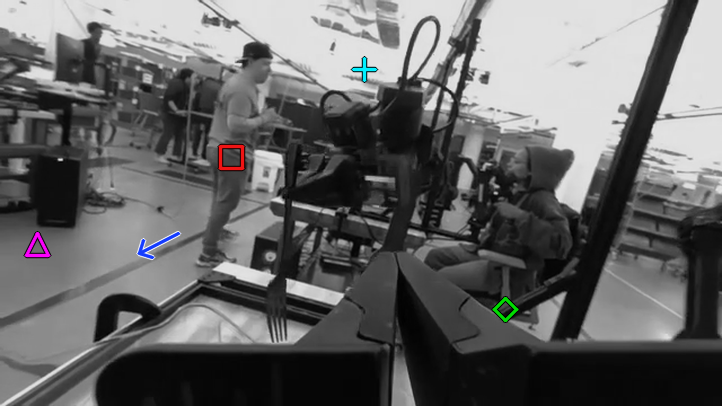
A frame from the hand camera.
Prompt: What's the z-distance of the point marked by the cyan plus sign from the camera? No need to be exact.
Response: ~17 feet

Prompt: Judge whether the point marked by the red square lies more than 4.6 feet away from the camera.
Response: yep

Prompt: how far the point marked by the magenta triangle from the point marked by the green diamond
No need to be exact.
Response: ~11 feet

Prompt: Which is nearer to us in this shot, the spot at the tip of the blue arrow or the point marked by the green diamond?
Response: the point marked by the green diamond

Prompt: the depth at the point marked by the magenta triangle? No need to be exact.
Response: ~9 feet

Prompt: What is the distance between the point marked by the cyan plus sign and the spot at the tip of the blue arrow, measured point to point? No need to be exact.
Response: ~12 feet

